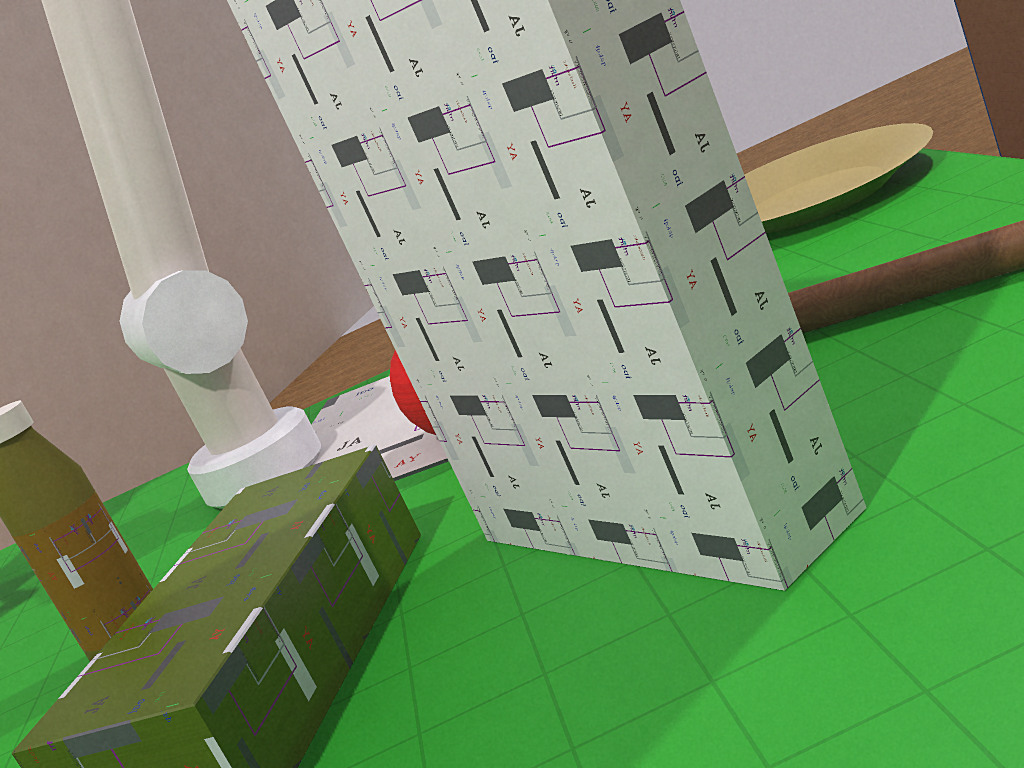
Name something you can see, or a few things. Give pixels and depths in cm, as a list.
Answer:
- plate (831,174): 97.7 cm
- box (241,630): 47.2 cm

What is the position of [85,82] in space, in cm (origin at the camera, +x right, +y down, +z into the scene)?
(-27.8, -19.6, 76.6)

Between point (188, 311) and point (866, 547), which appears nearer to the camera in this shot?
point (866, 547)

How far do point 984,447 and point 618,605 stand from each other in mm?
163

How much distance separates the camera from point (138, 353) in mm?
835

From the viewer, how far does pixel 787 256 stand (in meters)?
0.833

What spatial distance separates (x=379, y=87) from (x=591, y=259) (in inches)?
4.60

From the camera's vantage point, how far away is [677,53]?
41.4 cm

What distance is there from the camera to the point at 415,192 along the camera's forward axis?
48.8 cm

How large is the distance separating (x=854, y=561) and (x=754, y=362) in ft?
0.280

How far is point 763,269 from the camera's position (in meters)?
0.440

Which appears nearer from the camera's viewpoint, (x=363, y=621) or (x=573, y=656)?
(x=573, y=656)

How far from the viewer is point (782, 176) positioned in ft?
3.310

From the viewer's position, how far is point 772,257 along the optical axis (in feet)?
1.453

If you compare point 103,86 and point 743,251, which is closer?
point 743,251

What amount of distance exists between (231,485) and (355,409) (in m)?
0.143

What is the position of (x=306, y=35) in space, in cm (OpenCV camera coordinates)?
(-8.5, -14.4, 48.8)

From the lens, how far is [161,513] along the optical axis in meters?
0.897
